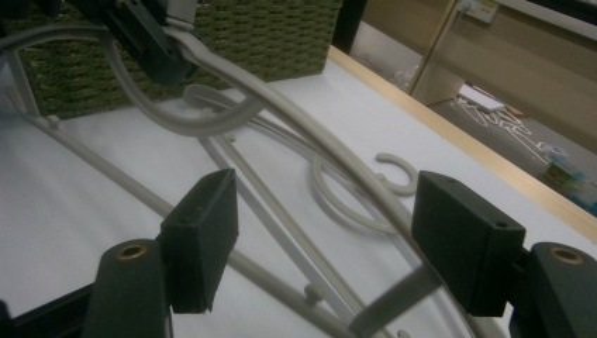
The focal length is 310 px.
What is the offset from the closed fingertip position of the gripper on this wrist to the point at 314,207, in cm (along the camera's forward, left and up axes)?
(17.6, -0.7, -3.0)

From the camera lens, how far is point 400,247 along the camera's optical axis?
0.274 metres

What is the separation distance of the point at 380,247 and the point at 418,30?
1793 millimetres

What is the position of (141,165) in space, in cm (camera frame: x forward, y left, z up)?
(28.6, 14.6, 0.3)

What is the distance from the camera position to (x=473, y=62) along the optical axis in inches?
61.22

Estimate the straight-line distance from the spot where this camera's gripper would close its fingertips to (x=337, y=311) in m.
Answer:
0.146

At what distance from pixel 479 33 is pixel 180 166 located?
1.692 metres

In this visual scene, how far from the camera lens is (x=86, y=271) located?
0.207m

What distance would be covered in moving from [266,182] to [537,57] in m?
1.581

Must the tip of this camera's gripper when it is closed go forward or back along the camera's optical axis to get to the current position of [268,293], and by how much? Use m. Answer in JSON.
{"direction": "forward", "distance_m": 0.107}

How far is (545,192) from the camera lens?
0.413 meters

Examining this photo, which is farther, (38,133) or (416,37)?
(416,37)

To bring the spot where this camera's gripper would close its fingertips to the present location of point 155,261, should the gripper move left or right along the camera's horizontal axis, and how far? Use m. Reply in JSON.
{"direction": "left", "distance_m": 0.038}

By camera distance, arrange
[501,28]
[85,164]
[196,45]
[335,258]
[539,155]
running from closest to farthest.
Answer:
[196,45] → [335,258] → [85,164] → [501,28] → [539,155]

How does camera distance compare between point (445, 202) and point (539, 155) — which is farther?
point (539, 155)

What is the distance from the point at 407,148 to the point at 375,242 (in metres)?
0.167

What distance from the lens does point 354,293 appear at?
0.230 m

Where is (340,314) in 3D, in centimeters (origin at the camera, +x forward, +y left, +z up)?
(21.9, -3.0, -10.5)

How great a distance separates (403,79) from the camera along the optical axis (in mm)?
2214

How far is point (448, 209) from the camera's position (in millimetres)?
81

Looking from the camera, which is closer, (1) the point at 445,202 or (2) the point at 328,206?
(1) the point at 445,202

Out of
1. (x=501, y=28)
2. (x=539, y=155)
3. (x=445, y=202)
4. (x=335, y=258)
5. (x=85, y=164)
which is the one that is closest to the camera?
(x=445, y=202)

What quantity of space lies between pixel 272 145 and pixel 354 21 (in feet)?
5.908

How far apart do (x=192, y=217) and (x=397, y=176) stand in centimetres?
30.9

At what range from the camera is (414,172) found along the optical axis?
35.0 centimetres

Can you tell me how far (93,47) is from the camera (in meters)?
0.289

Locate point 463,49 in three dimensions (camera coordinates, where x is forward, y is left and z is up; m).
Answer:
(1.572, -0.859, 0.615)
